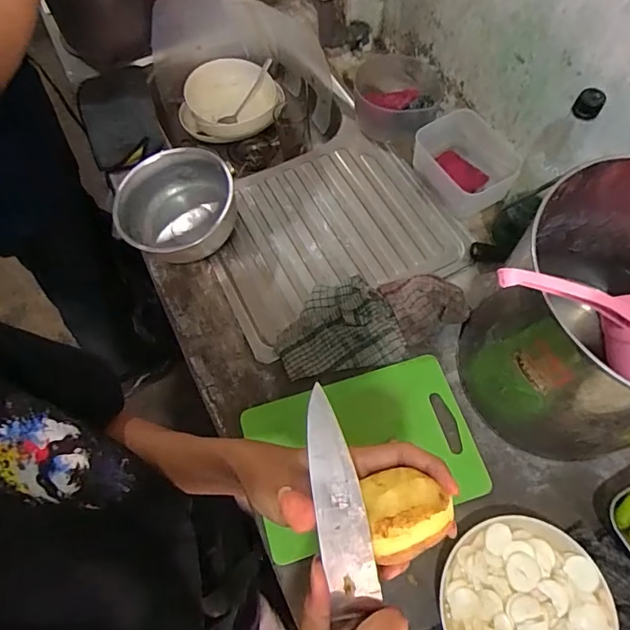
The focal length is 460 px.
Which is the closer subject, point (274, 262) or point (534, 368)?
point (534, 368)

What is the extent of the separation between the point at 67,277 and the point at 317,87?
684 mm

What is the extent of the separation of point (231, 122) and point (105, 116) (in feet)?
0.77

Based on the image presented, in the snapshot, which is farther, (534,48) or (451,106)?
(451,106)

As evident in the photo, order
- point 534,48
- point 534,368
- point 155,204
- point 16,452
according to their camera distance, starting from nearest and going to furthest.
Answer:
point 16,452 → point 534,368 → point 534,48 → point 155,204

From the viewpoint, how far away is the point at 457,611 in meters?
0.53

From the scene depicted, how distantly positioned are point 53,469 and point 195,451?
9.8 centimetres

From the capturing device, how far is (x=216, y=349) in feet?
2.27

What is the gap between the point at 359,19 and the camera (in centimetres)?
88.0

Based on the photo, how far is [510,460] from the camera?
0.62m

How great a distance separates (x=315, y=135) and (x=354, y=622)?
92.2 cm

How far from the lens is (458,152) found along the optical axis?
81.5 cm

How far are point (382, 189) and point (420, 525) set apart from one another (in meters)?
0.65

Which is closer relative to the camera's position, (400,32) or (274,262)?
(274,262)

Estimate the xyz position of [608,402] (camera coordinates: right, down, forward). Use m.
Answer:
(0.327, 0.097, 0.512)

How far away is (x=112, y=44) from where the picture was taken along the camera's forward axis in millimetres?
913

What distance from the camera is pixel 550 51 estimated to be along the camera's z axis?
0.61 metres

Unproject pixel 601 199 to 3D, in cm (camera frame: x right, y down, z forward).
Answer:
(33.3, -13.4, 53.2)

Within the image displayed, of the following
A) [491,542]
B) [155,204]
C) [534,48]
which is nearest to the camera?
[491,542]

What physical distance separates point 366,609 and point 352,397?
37.7 cm

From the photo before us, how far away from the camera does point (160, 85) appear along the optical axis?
3.104 feet

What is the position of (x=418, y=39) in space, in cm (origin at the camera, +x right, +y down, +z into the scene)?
(18.7, -50.0, 83.5)

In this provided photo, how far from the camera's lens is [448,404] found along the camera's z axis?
0.65 meters
